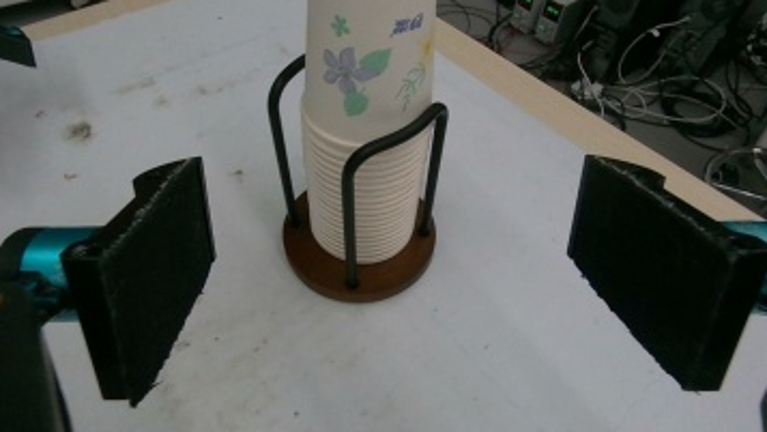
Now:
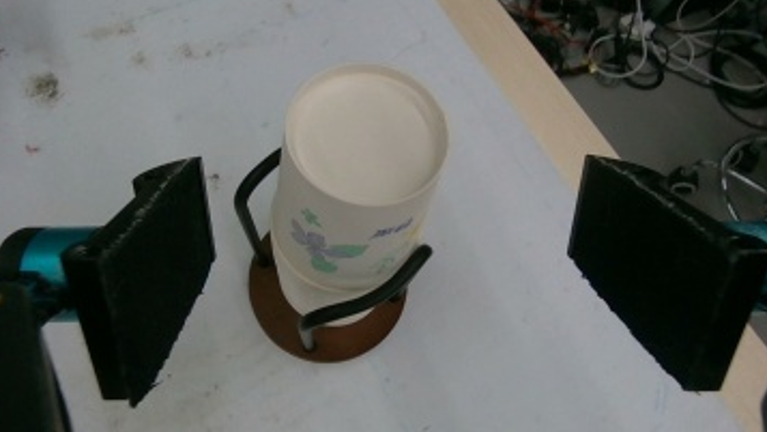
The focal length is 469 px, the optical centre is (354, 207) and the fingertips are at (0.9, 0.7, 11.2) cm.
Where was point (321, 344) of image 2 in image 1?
[362, 283]
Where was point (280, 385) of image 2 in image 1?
[329, 330]
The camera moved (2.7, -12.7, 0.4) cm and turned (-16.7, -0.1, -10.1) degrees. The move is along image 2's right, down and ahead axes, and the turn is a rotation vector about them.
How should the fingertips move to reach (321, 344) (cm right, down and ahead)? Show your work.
Match in image 1: (362, 283)
Lens distortion: small
With the camera's turn undone = (362, 283) rotated by (16.7, 0.1, 10.1) degrees = (361, 146)
Disparity in y = 146 - 344 = -198 px
Pixels from centre = 146 - 207 = -61 px
Depth = (focal length × move down - pixels from centre × move ahead) / disparity = (469 × (-12.7) - (-61) × 0.4) / (-198) = (-5956.3 - (-24.4)) / (-198) = -5931.9 / (-198) = 30.0 cm
Right of the camera = (x - centre x) × depth / focal length = (321 - 354) × 30.0 / 469 = -2.1 cm
Down from the camera = (y - centre y) × depth / focal length = (344 - 207) × 30.0 / 469 = 8.8 cm
Offset = (right, down, depth) - fingertips = (-2.1, 8.8, 30.0) - (0.9, 0.7, 11.2) = (-3.0, 8.1, 18.8) cm
Between the fingers? no
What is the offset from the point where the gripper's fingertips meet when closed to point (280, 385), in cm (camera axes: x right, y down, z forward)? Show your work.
Match in image 1: (329, 330)
Lens distortion: small
With the camera's turn undone = (329, 330) rotated by (16.7, 0.1, 10.1) degrees = (322, 185)
Disparity in y = 185 - 385 = -200 px
Pixels from centre = 185 - 207 = -22 px
Depth = (focal length × move down - pixels from centre × move ahead) / disparity = (469 × (-12.7) - (-22) × 0.4) / (-200) = (-5956.3 - (-8.8)) / (-200) = -5947.5 / (-200) = 29.7 cm
Right of the camera = (x - centre x) × depth / focal length = (280 - 354) × 29.7 / 469 = -4.7 cm
Down from the camera = (y - centre y) × depth / focal length = (385 - 207) × 29.7 / 469 = 11.3 cm
Offset = (right, down, depth) - fingertips = (-4.7, 11.3, 29.7) - (0.9, 0.7, 11.2) = (-5.6, 10.6, 18.5) cm
Between the fingers? no
